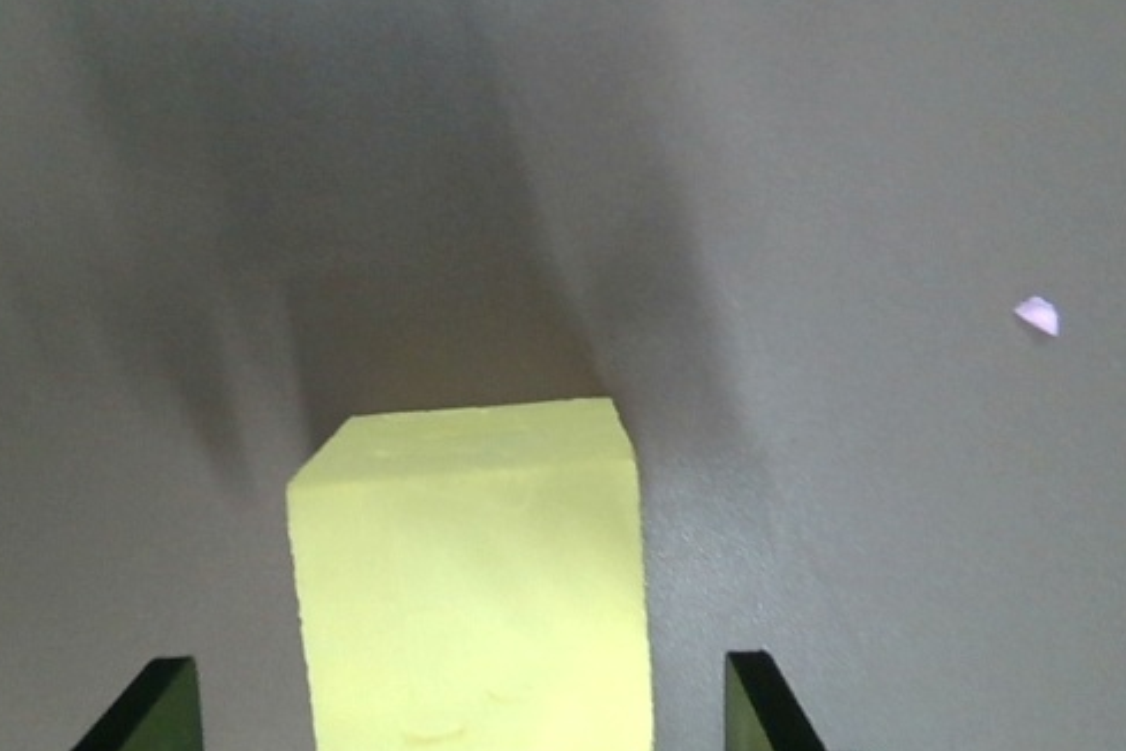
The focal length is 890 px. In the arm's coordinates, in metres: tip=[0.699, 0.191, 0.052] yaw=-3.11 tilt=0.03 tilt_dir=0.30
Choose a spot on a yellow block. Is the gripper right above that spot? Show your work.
Yellow block: pixel (463, 537)
Where the gripper would land: (464, 664)
Gap right in the image ≈ 0.001 m
Gap up in the image ≈ 0.026 m
Image right, in the arm's axes = (cos(yaw), sin(yaw)) = (cos(-3.11), sin(-3.11)) = (-1.000, -0.032)
Image up, in the arm's axes = (-sin(yaw), cos(yaw)) = (0.032, -1.000)
Move = gap right · image right + gap up · image up = 0.001 · (-1.000, -0.032) + 0.026 · (0.032, -1.000) = (0.000, -0.026) m
Goal = tip + move = (0.699, 0.191) + (0.000, -0.026) = (0.699, 0.165) m
Distance to move = √(0.000² + (-0.026)²) = 0.026 m
Lined up (within 0.02 m)? 0.026 ≥ 0.02, so no
